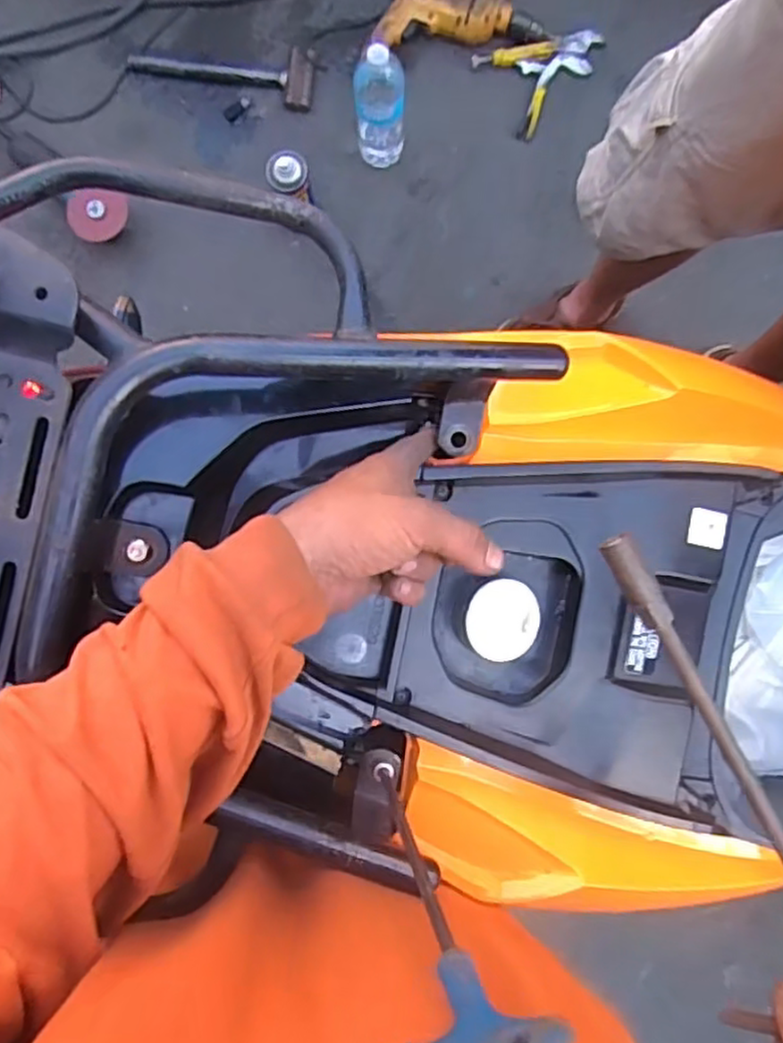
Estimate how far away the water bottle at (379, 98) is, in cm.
109.6
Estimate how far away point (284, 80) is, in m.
1.206
